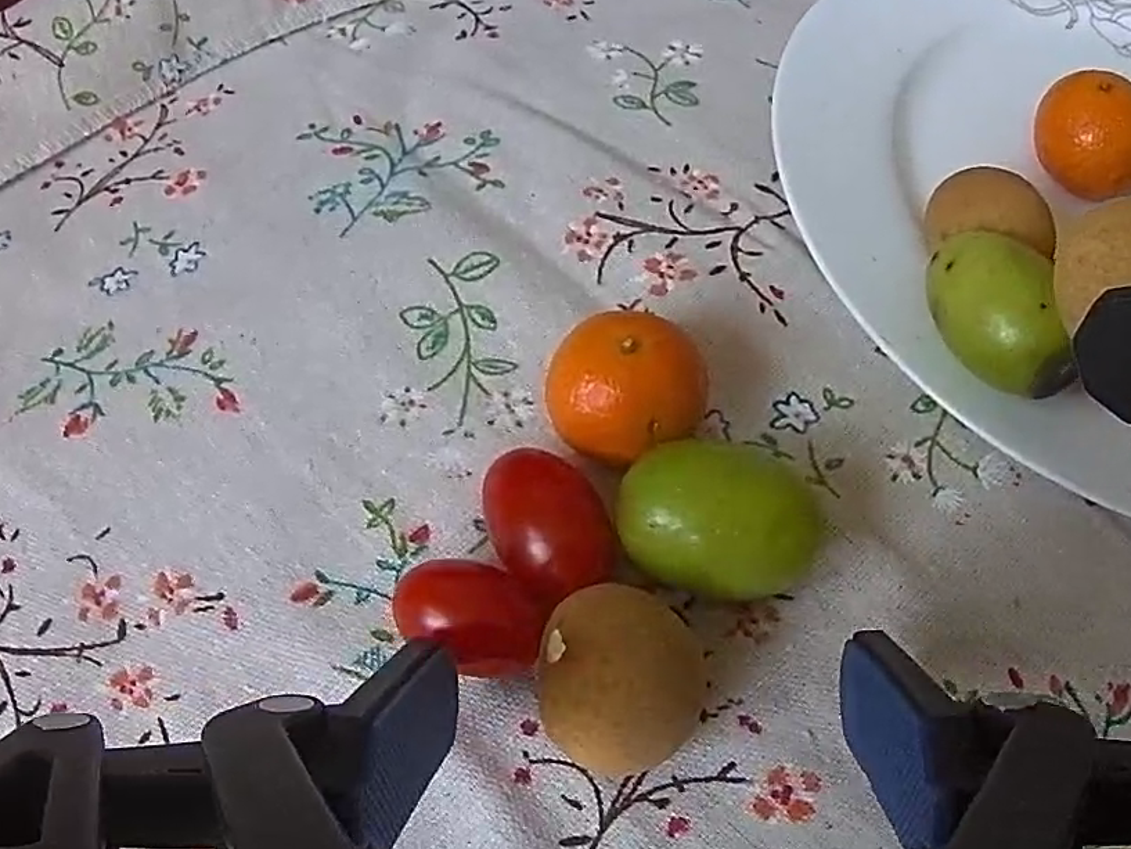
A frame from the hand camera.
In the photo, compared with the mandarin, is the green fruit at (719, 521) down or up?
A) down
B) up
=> A
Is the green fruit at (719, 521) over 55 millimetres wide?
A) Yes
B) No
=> B
